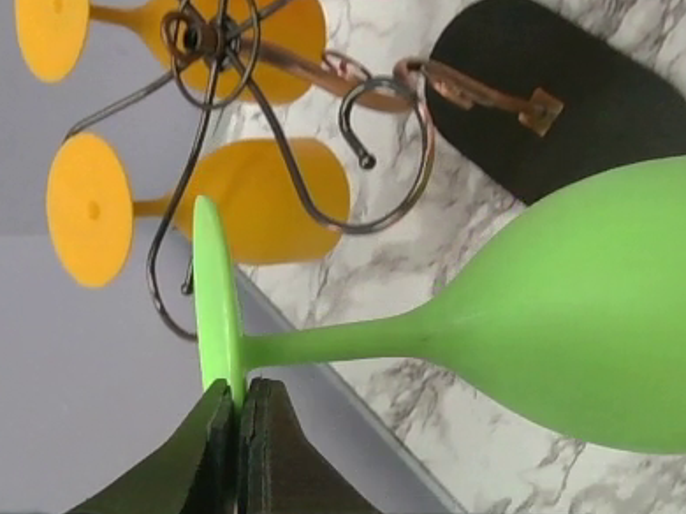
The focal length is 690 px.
I'd like the distance from the camera to point <97, 161>.
1) 32.7 cm
2) 8.7 cm
3) 21.0 cm
4) 13.5 cm
=> 1)
Is it point <685, 294> or point <551, 440> that's farther from the camera?
1) point <551, 440>
2) point <685, 294>
=> 1)
Where along the depth axis is point <306, 375>, counting from the camera?
1) 72.4 cm
2) 37.4 cm
=> 1)
Estimate depth: point <175, 403>.
1) 61.1 cm
2) 20.8 cm
3) 42.6 cm
4) 29.7 cm
=> 1)
Checking: how far is point <313, 145> from my camera right now?
1) 5.9 cm
2) 22.7 cm
3) 11.6 cm
4) 44.3 cm
=> 4)
Depth of point <280, 169> from the viewer?
1) 18.8 cm
2) 40.5 cm
=> 2)
